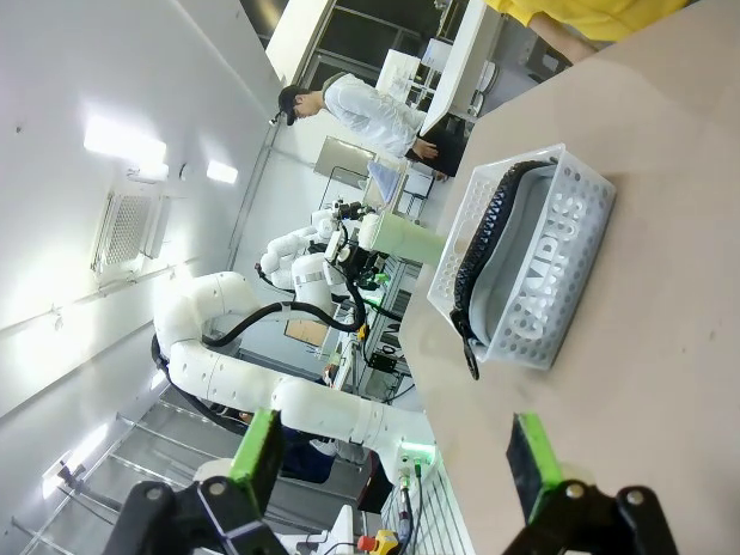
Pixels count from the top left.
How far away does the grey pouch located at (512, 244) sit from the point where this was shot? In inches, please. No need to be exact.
16
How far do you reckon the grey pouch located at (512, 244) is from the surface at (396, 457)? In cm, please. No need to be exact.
68
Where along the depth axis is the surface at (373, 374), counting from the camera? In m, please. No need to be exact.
2.57
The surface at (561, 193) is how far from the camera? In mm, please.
355
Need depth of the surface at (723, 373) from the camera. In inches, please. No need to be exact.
8
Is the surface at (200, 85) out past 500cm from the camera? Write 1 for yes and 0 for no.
0
